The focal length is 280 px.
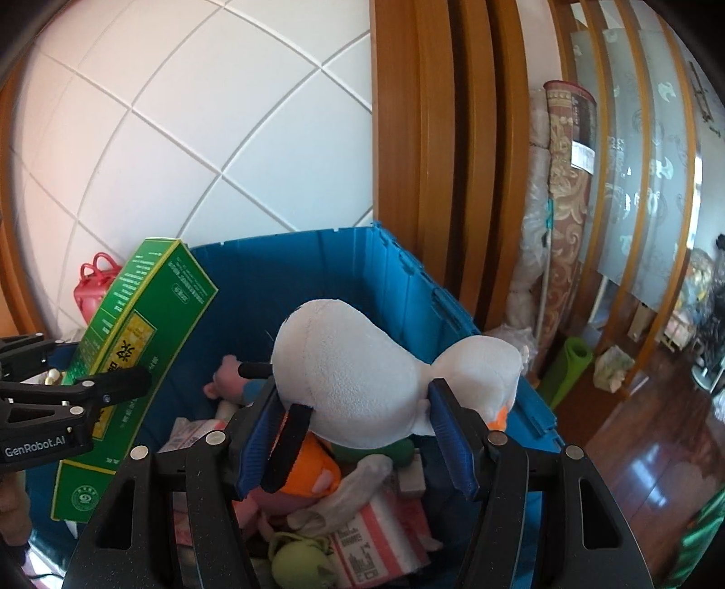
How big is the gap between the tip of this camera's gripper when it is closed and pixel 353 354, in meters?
0.031

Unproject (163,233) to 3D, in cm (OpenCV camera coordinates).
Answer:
(-60.5, -23.8, 70.1)

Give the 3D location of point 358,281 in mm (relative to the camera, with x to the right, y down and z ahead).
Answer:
(3, -57, 583)

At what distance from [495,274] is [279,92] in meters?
0.878

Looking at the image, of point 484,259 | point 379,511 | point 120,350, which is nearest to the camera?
point 120,350

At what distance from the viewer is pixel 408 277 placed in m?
0.343

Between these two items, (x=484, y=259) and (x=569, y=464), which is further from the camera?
(x=484, y=259)

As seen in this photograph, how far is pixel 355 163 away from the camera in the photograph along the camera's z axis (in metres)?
0.739

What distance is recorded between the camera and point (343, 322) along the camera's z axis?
0.108 meters

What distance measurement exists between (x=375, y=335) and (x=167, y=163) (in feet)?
2.854

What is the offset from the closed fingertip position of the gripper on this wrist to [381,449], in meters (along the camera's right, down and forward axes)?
(0.025, 0.111, 0.140)

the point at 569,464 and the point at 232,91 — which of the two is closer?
the point at 569,464

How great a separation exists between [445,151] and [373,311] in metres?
0.475

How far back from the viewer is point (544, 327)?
94.9 cm

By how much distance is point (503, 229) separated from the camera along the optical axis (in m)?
0.774

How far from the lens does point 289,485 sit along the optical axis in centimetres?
21.3

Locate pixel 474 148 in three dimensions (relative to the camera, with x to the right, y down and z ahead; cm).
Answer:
(32.6, -44.4, 63.3)

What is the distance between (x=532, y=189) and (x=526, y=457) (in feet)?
3.173

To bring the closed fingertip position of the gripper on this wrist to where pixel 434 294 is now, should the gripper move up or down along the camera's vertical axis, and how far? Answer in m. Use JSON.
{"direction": "up", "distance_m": 0.051}

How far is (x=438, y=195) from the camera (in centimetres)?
68.9

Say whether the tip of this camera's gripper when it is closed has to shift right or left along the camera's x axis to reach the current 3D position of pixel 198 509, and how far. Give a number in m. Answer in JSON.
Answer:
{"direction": "left", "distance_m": 0.037}

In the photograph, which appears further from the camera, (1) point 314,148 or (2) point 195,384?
(1) point 314,148

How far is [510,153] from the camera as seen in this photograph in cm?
65.0

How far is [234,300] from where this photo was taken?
556 millimetres

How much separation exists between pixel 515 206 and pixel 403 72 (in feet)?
1.720

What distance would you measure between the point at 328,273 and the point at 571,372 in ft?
3.472

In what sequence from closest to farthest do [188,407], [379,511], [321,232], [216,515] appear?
[216,515] → [379,511] → [188,407] → [321,232]
